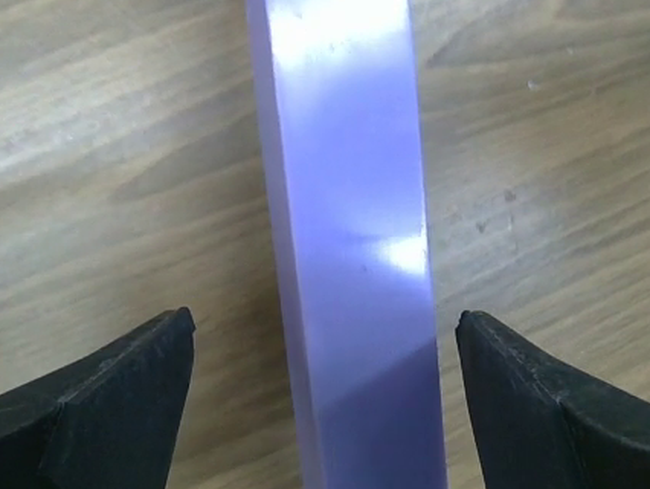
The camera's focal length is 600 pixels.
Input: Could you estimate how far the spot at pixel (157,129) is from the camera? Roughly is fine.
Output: It's 167 mm away.
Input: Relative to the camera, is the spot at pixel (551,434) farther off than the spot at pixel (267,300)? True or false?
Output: False
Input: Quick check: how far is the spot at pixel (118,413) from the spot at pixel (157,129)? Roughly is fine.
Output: Estimated: 88 mm.
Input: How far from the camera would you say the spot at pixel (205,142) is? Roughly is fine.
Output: Maybe 170 mm.
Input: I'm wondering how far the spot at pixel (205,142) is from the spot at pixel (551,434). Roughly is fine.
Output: They're about 121 mm apart.
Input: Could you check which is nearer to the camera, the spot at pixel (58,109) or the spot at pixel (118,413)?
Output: Looks like the spot at pixel (118,413).
